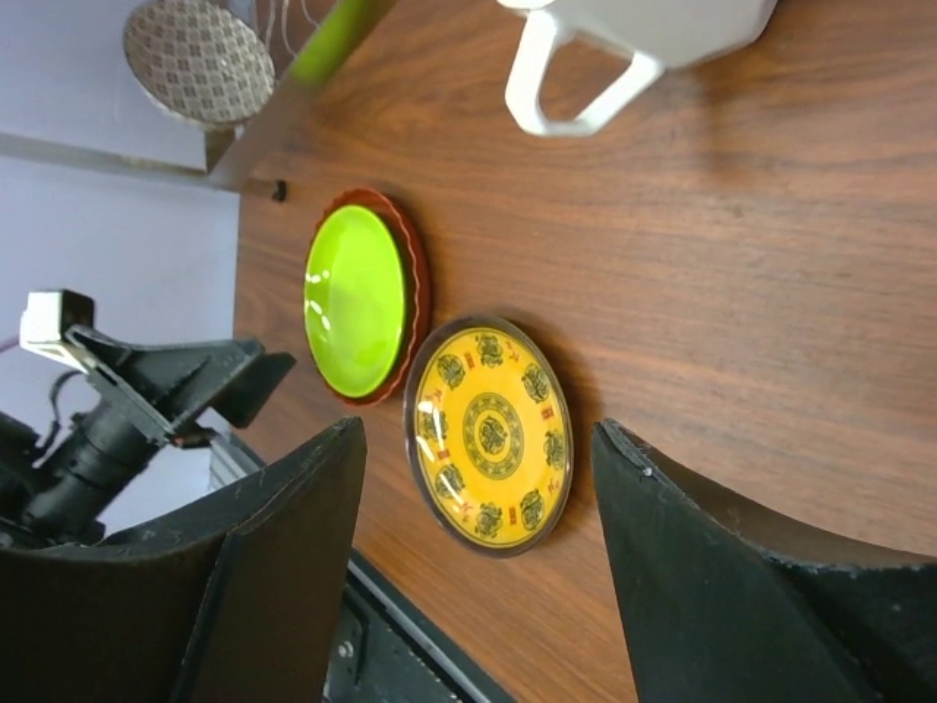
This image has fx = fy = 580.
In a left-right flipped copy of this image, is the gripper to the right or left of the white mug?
right
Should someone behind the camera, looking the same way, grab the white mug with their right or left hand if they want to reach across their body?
left
